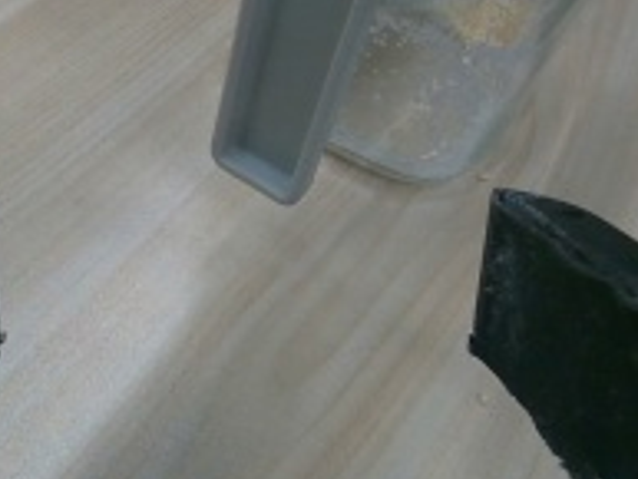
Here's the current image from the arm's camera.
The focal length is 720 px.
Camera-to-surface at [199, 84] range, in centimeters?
19.4cm
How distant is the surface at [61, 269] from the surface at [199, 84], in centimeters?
6.9cm
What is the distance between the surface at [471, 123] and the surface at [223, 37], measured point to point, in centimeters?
7.7cm
